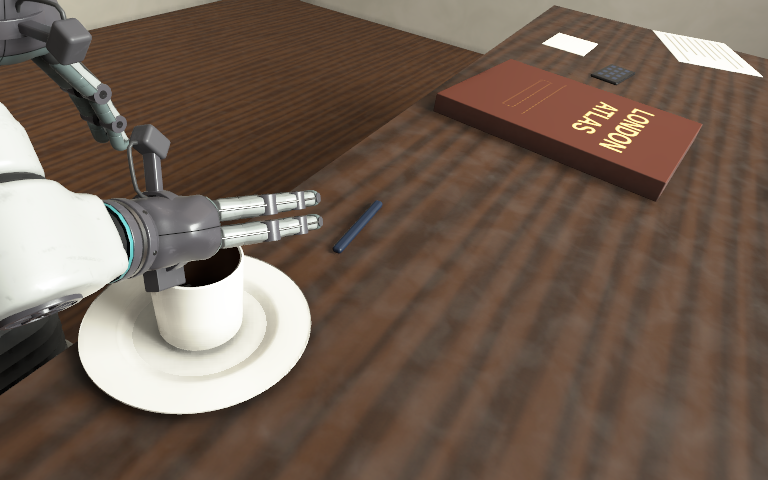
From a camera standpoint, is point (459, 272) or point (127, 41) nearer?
point (459, 272)

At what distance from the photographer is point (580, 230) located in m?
0.84

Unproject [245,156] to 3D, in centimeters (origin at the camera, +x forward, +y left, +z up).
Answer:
(233.9, 59.3, 35.7)

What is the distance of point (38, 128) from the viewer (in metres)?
2.29

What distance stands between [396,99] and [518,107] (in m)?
2.04

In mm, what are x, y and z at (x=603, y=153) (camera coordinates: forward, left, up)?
(982, -395, 155)

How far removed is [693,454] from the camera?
54.0 centimetres

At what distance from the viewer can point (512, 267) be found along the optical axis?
0.74m

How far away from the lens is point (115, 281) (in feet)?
1.27

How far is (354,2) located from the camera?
420.9 centimetres

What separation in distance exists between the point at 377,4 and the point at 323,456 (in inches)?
163.19

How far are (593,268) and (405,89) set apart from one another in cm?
260.6

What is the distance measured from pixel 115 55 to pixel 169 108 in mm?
739

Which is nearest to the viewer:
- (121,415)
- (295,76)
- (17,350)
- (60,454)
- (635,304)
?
(60,454)

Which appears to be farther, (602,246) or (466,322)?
(602,246)

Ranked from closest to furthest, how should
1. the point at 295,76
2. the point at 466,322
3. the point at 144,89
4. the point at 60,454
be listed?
the point at 60,454 → the point at 466,322 → the point at 144,89 → the point at 295,76

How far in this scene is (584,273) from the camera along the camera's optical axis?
754 millimetres

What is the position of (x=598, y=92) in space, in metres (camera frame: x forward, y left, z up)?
(1.243, -0.488, 0.336)

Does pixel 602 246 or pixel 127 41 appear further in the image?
pixel 127 41

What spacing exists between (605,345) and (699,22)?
337.9 centimetres

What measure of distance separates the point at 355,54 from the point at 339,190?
116.47 inches

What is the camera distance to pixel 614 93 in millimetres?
1376

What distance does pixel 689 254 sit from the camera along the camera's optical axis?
2.719 ft
